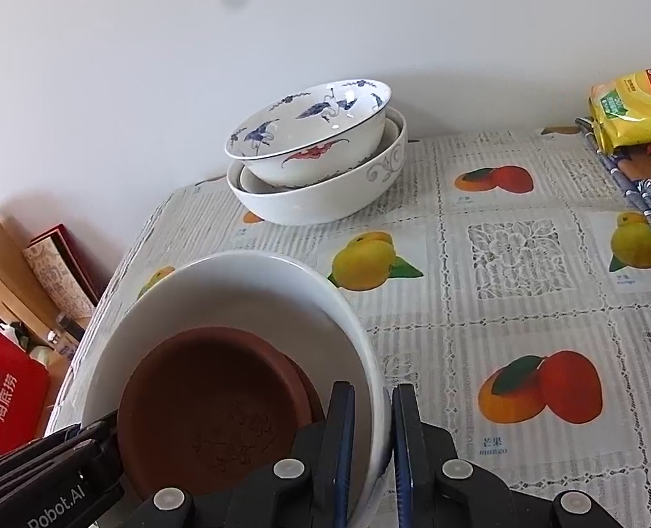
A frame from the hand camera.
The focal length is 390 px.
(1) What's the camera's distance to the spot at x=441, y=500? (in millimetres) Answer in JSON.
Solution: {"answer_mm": 66}
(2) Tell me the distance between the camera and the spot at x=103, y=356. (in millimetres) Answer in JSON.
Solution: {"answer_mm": 139}
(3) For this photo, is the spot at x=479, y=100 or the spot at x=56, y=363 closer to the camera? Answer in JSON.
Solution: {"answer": "spot at x=479, y=100"}
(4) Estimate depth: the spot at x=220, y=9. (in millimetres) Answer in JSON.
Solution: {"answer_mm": 404}
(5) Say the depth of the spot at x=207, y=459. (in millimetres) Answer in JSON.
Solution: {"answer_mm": 121}
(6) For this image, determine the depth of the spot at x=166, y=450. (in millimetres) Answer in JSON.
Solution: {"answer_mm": 117}
